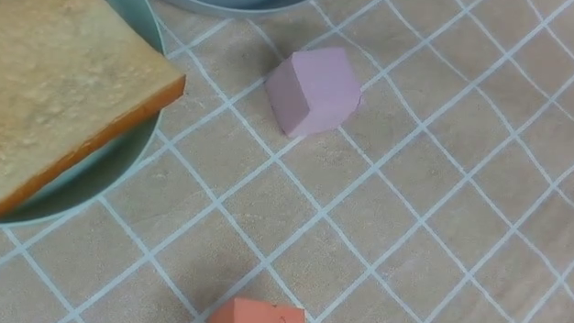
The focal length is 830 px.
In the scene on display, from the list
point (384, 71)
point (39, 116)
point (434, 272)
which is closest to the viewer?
point (39, 116)

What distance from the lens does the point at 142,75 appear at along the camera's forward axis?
1.325ft

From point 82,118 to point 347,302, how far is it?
0.168 m

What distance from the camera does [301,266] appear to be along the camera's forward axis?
0.438m

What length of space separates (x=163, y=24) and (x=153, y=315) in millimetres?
170

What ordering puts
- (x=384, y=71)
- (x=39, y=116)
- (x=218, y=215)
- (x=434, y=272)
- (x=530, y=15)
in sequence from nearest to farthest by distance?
(x=39, y=116), (x=218, y=215), (x=434, y=272), (x=384, y=71), (x=530, y=15)

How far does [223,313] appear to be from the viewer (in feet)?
1.260

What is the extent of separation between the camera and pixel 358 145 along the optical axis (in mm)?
489

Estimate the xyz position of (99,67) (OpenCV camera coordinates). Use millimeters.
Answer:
(-92, -46, 400)

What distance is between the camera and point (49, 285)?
1.230 feet

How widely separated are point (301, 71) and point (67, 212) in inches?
6.00

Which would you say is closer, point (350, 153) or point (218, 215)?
point (218, 215)

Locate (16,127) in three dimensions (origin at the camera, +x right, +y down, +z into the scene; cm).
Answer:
(-12.5, -1.6, 37.4)

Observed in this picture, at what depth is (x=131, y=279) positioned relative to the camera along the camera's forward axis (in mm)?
395

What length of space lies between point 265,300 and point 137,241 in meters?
0.072

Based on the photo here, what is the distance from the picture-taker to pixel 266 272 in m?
0.428

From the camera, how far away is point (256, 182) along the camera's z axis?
0.449m

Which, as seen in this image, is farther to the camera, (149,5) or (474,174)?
(474,174)

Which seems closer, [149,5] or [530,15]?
[149,5]

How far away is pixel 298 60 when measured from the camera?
45.4 centimetres

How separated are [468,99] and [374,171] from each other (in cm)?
9.4

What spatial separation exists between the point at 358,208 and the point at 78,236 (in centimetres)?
16.0

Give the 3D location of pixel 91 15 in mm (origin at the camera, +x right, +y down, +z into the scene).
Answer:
(-98, -74, 412)
